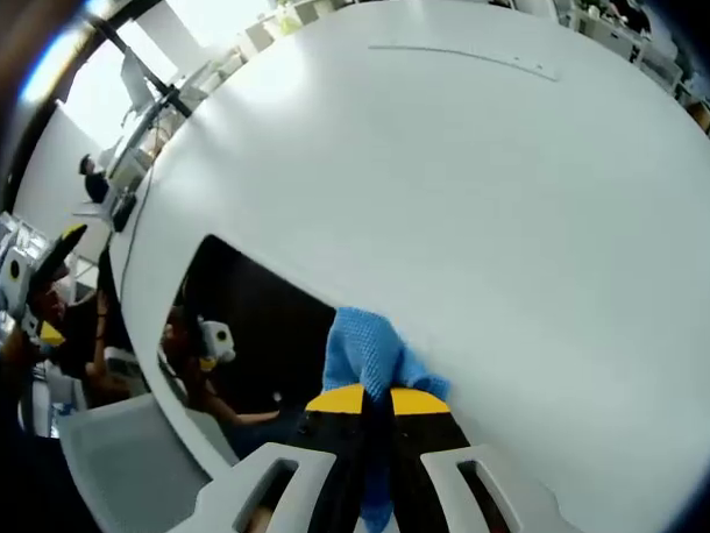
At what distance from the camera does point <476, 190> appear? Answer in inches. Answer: 5.9 in
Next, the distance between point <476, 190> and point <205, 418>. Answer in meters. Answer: 0.281 m
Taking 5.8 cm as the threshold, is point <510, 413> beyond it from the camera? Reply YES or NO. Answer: YES
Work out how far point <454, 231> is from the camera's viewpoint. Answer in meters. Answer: 0.146 m
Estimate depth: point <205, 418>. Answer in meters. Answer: 0.152 m
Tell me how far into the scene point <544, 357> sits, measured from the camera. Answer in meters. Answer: 0.104 m
